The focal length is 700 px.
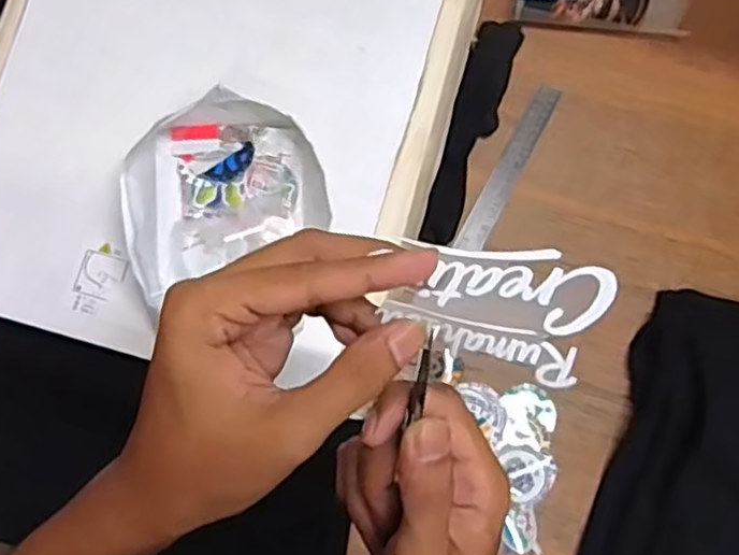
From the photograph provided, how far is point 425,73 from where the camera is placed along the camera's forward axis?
23.94 inches

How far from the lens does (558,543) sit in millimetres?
723

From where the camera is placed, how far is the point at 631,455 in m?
0.717

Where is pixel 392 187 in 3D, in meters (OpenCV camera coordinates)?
(0.016, -0.075, 0.589)

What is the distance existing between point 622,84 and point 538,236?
194 mm

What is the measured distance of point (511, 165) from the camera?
2.570 feet

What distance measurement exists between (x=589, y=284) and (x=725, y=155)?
2.120 ft

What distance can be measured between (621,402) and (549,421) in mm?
77

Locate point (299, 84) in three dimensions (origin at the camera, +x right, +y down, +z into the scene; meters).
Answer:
(-0.063, -0.167, 0.605)

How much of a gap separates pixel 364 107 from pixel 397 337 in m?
0.373

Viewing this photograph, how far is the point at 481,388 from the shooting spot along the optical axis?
742 mm

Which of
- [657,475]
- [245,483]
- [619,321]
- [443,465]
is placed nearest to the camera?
[245,483]

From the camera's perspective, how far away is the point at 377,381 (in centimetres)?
26.1

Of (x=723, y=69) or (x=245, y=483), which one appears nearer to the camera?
(x=245, y=483)

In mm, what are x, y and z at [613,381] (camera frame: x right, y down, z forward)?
(246, 106, 758)

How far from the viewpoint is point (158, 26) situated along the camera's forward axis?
0.607m

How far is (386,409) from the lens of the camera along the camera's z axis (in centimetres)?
29.9

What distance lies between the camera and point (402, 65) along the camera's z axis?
607mm

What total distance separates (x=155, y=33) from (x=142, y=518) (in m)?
0.477

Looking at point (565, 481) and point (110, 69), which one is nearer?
point (110, 69)

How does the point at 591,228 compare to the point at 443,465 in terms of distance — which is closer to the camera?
the point at 443,465

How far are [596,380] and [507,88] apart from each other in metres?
0.325

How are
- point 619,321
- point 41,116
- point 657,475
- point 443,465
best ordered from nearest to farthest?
1. point 443,465
2. point 41,116
3. point 657,475
4. point 619,321
